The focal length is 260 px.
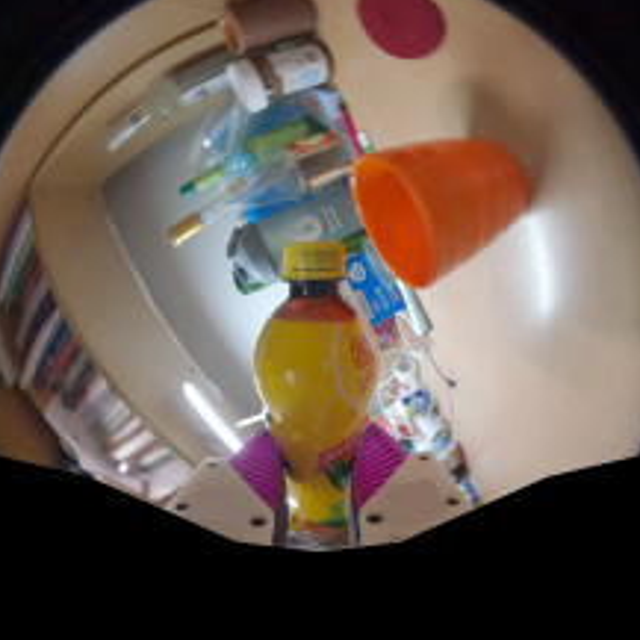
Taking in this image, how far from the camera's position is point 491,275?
0.629ft

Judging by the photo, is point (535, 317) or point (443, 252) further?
point (535, 317)

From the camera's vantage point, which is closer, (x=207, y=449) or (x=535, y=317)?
(x=535, y=317)

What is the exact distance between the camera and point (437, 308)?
1.073ft

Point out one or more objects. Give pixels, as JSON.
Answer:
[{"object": "yellow cap", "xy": [308, 263]}, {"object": "table", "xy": [547, 361]}]

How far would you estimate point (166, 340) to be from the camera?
48.7 cm

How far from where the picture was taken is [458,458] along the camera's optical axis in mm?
448

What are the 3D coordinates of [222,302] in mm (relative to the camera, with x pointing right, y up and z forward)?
(-251, 45, 632)

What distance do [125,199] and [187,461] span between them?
631 millimetres

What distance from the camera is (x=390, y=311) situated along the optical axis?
43.6 centimetres

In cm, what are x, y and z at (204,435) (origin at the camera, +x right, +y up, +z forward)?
(-22.3, -22.4, 42.9)

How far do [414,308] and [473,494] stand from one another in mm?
483

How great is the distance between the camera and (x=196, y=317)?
62.8cm

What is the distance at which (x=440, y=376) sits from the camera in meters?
0.421

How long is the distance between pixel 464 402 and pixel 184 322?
672 millimetres

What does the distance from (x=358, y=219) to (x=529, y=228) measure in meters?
0.256

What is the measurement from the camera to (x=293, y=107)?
12.22 inches

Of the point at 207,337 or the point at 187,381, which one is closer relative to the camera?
the point at 187,381
